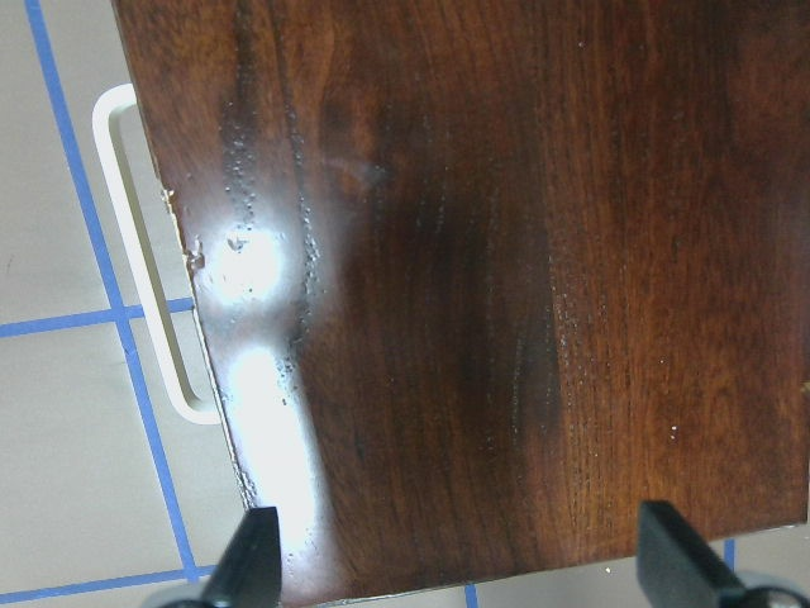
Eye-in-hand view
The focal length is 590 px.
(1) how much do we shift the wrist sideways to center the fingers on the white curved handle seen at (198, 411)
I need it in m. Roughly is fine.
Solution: 0.12 m left.
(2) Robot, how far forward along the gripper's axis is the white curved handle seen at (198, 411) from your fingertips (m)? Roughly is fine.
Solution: ~0.14 m.
